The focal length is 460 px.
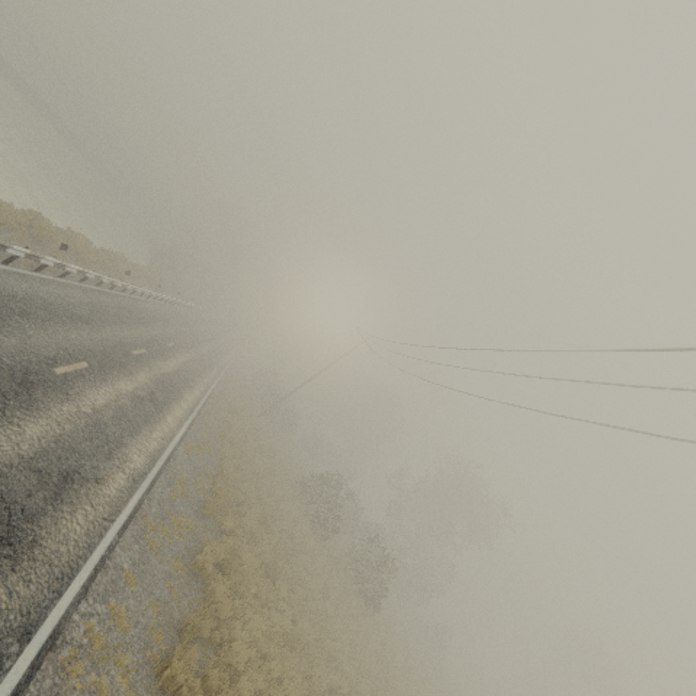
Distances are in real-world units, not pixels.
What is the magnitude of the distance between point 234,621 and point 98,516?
16.1 feet

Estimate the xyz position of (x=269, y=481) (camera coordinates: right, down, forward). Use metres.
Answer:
(-4.42, 7.46, 26.65)

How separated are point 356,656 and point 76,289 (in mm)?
18398

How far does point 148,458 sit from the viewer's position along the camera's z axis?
13572mm

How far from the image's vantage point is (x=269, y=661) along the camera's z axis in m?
12.5

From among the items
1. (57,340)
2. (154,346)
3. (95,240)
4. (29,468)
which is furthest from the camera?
(95,240)

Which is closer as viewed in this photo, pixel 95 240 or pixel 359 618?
pixel 359 618

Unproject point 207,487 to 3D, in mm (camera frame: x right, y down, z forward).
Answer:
(-5026, 4929, 16875)

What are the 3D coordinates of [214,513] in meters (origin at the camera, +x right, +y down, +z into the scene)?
(-4.24, 5.21, 15.05)

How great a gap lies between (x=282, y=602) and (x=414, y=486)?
3028 centimetres

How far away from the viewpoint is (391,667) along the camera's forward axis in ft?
76.8

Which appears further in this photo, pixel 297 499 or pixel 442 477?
pixel 442 477

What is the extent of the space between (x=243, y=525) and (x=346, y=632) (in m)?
7.79

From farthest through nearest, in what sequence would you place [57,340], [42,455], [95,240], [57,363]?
[95,240] > [57,340] > [57,363] > [42,455]

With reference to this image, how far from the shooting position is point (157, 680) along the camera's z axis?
820 cm

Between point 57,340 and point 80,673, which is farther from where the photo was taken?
point 57,340

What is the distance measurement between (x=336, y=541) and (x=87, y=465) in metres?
24.7

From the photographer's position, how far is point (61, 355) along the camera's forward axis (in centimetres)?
1259

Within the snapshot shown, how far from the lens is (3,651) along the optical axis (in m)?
5.80

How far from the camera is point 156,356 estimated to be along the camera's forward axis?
72.1 ft

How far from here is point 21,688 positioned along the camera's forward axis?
19.0 ft
